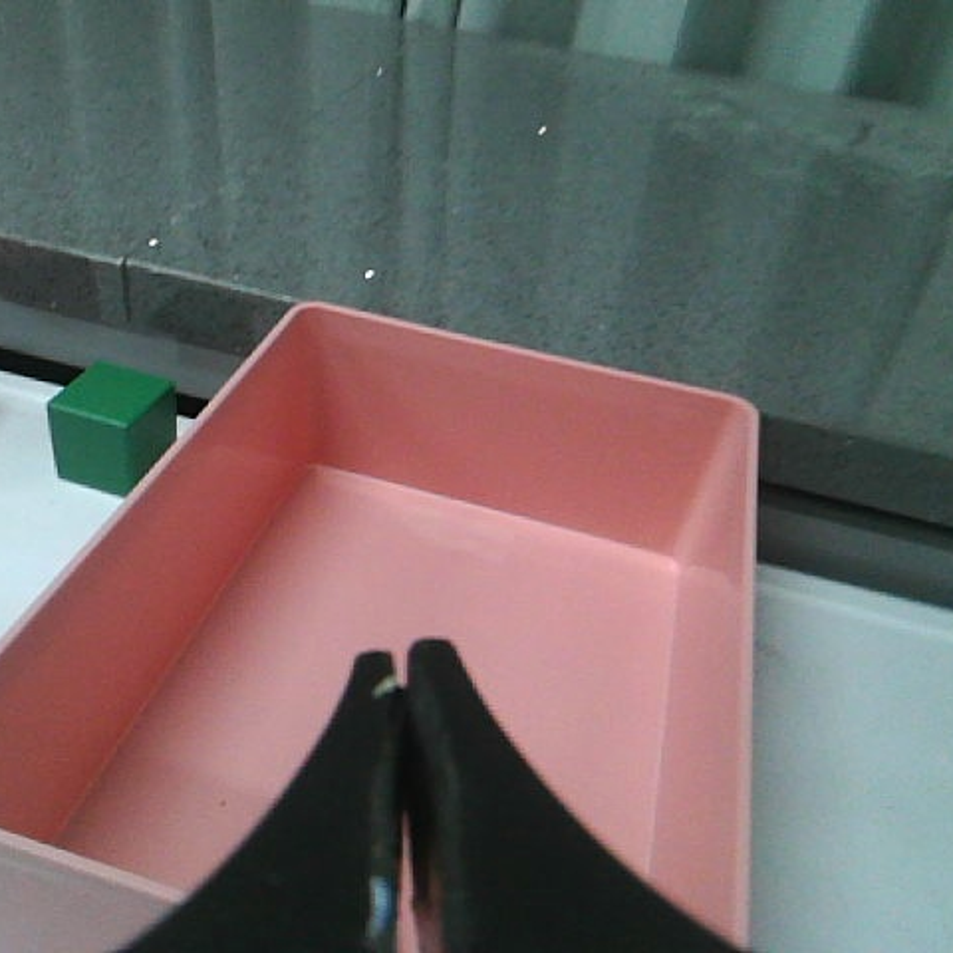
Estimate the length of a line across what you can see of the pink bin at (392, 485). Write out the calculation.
True span ≈ 25.6 cm
Edges: (14, 628), (751, 628)
Span in pixels = 751 - 14 = 737 px
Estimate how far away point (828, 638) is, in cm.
49.7
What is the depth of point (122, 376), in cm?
54.0
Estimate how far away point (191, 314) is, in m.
0.550
